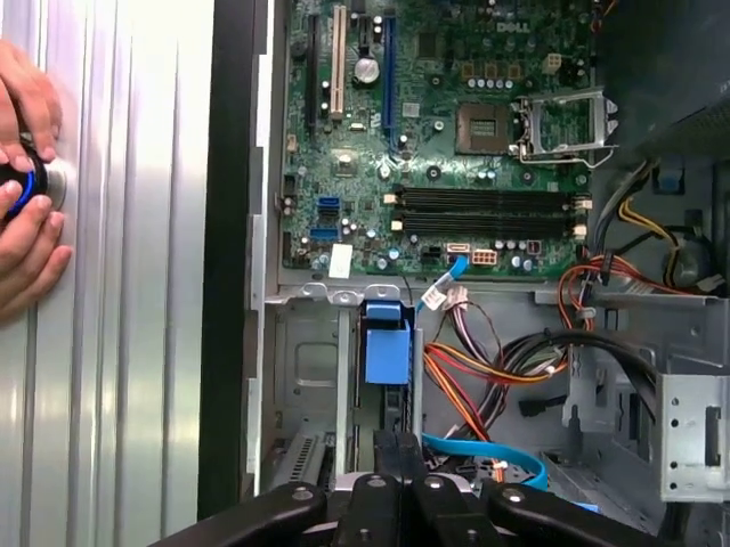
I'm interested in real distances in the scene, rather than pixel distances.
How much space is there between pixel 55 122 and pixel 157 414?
0.849 ft

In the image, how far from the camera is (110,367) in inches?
14.89

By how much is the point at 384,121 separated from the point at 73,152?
10.45 inches

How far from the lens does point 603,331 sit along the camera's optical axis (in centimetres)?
32.7

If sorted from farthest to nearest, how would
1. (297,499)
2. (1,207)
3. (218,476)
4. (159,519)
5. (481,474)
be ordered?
(159,519), (1,207), (481,474), (218,476), (297,499)

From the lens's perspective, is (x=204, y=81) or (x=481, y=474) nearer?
(x=481, y=474)

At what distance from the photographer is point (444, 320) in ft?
1.194

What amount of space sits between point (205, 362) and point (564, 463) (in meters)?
0.300

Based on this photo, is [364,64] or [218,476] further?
[364,64]

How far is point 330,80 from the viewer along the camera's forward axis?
13.98 inches

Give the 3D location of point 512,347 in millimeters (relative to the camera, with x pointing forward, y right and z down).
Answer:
(331, 109, 50)

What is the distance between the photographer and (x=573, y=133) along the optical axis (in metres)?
0.358

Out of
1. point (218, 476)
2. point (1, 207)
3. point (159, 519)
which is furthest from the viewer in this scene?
point (159, 519)

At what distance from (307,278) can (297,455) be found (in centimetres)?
13.3

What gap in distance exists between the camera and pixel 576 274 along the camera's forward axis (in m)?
0.338

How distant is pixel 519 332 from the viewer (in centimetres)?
36.9

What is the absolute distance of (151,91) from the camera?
380mm

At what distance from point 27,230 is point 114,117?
0.116 meters

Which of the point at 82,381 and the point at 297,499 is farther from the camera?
the point at 82,381

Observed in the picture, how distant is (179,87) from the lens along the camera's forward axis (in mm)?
380

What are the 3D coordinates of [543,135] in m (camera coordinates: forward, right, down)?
(0.359, 0.143, -0.116)

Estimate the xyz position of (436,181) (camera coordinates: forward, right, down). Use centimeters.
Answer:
(36.0, 5.7, -7.8)

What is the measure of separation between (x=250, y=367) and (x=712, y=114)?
289 millimetres
